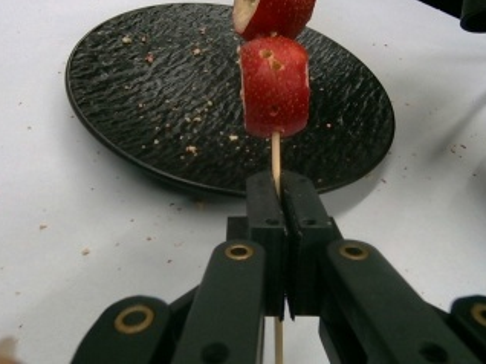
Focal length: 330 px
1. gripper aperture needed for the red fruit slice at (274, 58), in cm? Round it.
2 centimeters
